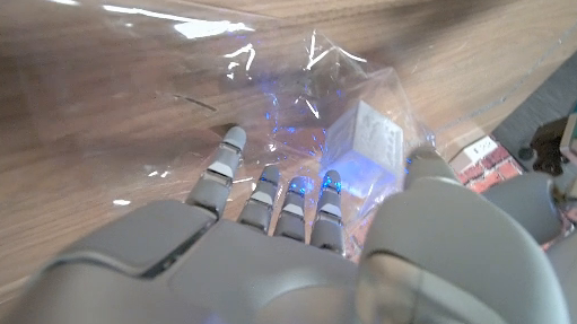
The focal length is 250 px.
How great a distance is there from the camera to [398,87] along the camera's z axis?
9.78 inches

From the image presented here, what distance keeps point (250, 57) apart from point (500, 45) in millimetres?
362

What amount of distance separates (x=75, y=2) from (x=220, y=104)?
7.6cm

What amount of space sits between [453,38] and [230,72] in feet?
0.769

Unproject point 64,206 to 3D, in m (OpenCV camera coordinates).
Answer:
(-0.137, 0.026, 0.170)

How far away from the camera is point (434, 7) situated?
20.1 centimetres

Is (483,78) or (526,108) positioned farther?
(526,108)

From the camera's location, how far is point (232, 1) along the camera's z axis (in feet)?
0.423

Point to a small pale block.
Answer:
(365,137)

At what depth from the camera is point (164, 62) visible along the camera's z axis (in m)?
0.134

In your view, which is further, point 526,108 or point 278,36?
point 526,108

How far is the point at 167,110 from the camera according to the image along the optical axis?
0.508 ft

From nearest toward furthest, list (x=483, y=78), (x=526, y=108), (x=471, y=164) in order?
(x=483, y=78)
(x=471, y=164)
(x=526, y=108)

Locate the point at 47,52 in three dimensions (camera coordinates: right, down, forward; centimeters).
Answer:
(-9.4, -3.9, 11.2)

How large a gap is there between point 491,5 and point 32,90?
353mm

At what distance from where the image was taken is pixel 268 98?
17.8cm

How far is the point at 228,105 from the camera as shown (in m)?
0.173

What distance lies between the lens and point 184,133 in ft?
0.566
